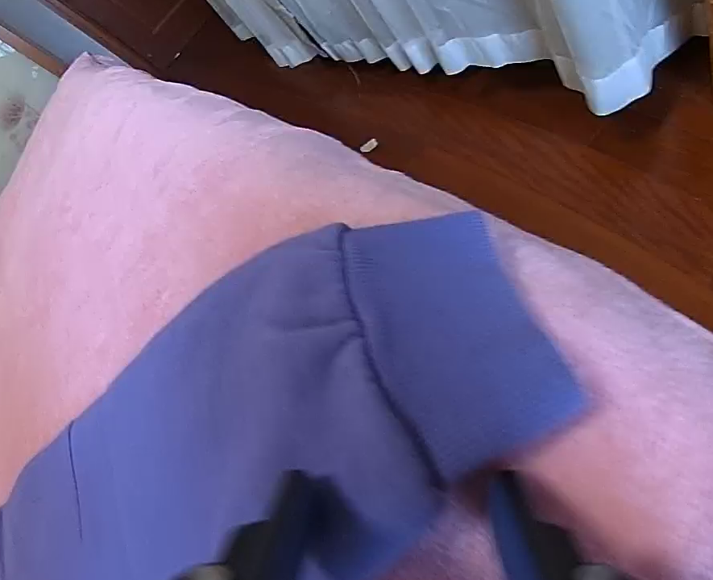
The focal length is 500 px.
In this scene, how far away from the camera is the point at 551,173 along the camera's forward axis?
0.741 m

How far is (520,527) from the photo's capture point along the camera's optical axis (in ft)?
0.270

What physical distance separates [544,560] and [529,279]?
82 mm

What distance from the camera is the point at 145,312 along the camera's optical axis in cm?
24.8

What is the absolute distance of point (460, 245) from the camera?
144 mm

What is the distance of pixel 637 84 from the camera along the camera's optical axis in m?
0.635

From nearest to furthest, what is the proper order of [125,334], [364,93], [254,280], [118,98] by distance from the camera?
[254,280]
[125,334]
[118,98]
[364,93]

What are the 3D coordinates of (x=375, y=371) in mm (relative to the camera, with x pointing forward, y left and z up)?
(130, -5, -22)

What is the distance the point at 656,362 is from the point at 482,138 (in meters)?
0.814

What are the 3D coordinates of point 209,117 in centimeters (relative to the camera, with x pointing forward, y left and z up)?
(30.4, 9.8, 11.5)

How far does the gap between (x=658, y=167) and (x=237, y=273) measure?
2.298 ft

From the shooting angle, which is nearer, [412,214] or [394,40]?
[412,214]

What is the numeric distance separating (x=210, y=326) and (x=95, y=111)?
47.1 cm

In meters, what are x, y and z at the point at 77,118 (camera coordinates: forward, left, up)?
(0.572, 0.381, 0.243)

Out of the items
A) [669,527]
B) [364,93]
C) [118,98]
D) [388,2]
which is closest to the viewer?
[669,527]

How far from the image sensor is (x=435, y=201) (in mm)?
176

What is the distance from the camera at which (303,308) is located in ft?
0.500

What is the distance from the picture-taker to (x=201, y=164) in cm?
27.6

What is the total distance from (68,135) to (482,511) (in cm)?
68.5

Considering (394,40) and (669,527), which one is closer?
(669,527)

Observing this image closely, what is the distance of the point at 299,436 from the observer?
0.134 metres

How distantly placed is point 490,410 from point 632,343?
0.136 ft

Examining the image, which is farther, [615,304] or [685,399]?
[615,304]
